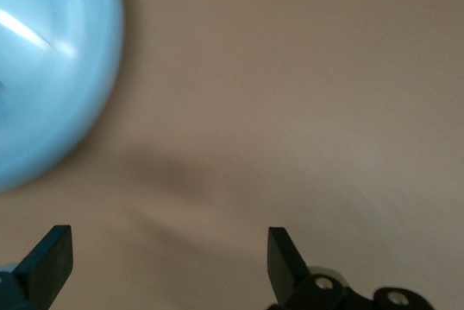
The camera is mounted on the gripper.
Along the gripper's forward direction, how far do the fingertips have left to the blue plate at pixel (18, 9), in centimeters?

Roughly 5.2 cm.

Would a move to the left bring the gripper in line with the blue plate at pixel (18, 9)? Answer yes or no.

yes

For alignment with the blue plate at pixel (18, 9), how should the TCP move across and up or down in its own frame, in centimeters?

9.6 cm left / 12.6 cm up.

